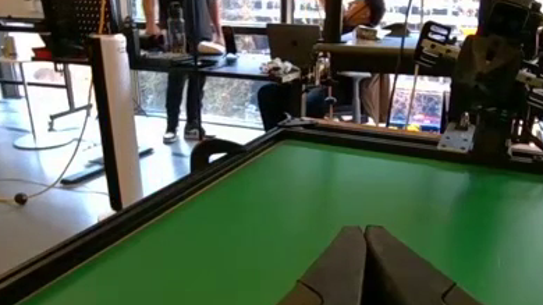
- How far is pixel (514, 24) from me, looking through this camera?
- 1.8 feet.
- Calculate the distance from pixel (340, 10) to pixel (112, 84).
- 4.6 feet.
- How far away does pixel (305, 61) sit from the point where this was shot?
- 7.8 feet.
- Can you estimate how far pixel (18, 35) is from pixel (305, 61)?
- 8.6 feet.
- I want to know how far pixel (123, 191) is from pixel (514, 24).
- 7.0 feet.
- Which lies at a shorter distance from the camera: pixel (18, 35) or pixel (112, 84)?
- Pixel (112, 84).
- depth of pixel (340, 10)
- 3.8 feet.
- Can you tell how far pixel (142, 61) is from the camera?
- 8.0 feet.
